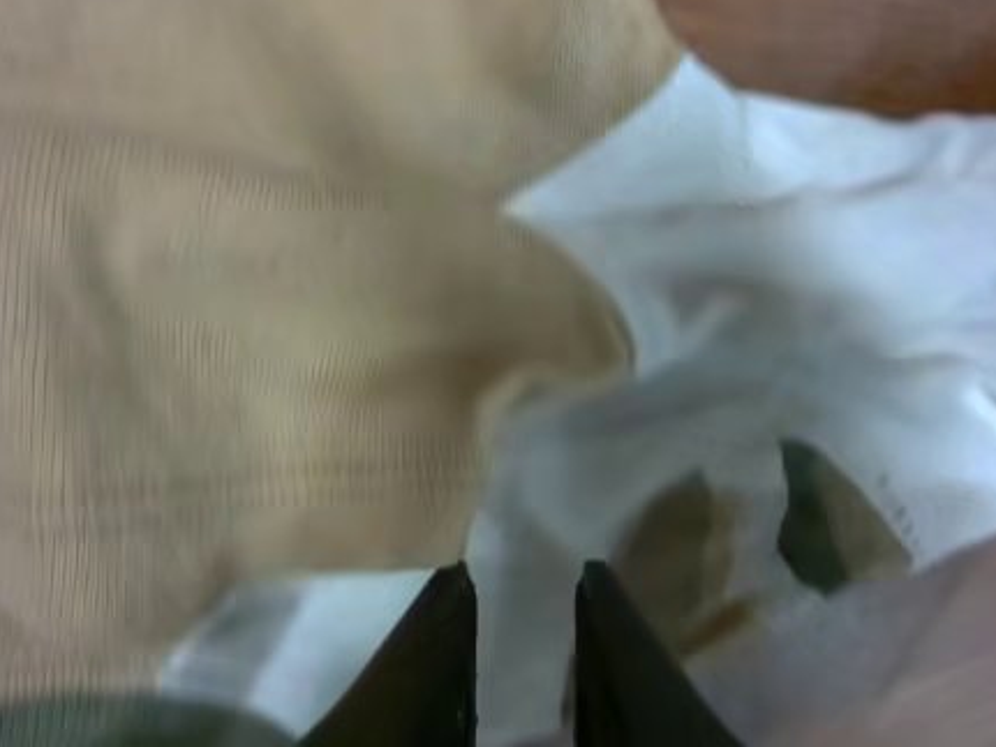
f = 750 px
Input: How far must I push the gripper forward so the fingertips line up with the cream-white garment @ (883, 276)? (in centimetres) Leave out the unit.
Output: 7.2
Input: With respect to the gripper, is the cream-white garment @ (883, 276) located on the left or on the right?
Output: right
